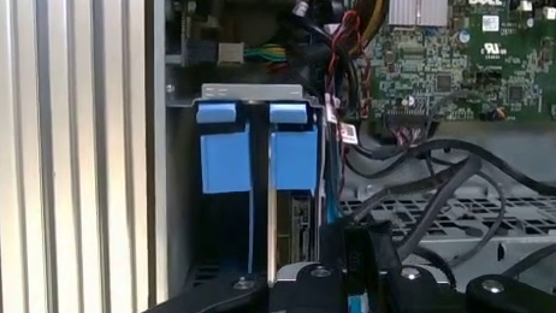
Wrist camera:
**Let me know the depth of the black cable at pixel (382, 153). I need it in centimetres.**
It's 35.0 centimetres away.

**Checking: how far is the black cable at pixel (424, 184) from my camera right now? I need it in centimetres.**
36.9 centimetres, roughly.

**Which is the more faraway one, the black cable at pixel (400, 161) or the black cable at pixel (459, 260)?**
The black cable at pixel (400, 161) is farther.

